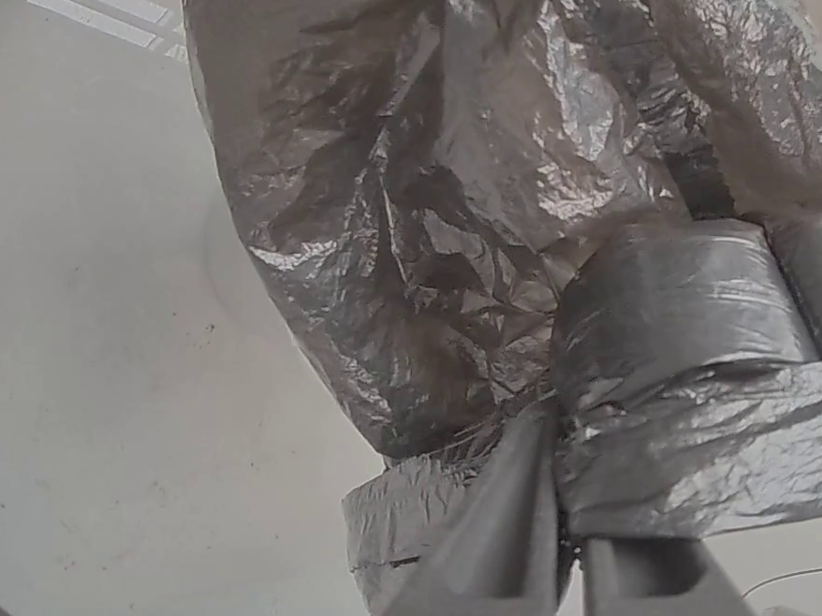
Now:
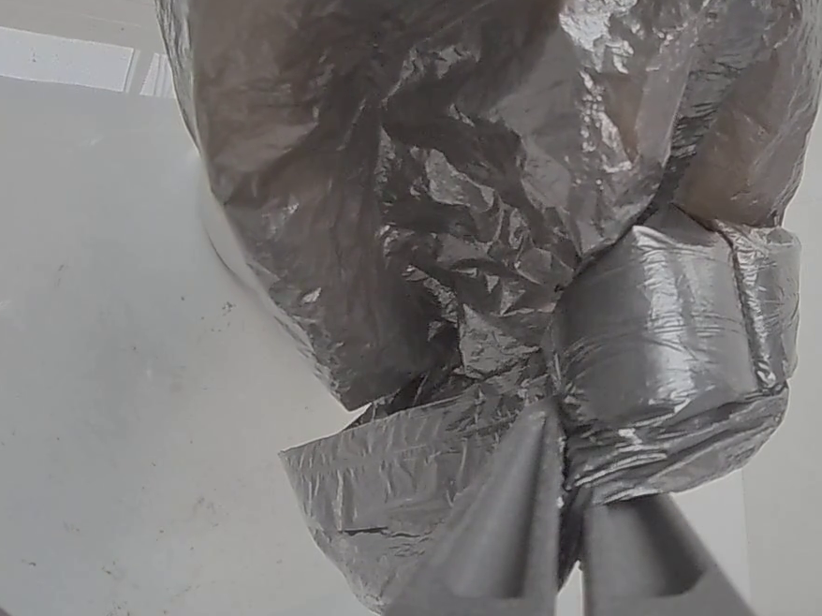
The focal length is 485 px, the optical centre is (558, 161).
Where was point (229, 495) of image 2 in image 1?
[181, 482]
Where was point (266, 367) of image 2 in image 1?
[234, 383]
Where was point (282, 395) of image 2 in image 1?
[242, 408]
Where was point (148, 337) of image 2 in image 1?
[140, 340]
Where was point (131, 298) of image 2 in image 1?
[133, 305]
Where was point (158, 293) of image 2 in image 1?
[156, 305]
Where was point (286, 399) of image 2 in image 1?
[245, 412]
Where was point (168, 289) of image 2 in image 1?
[165, 304]
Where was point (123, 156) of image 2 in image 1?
[146, 183]
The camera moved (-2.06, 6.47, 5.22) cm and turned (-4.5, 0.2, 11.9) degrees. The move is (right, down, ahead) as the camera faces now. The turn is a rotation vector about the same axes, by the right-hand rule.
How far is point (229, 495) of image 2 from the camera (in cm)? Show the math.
In image 1: (181, 482)
Lens distortion: too large to triangulate
Depth ≈ 26.1 cm
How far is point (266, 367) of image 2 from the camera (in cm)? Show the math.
In image 1: (234, 383)
Lens distortion: too large to triangulate
Depth ≈ 31.4 cm
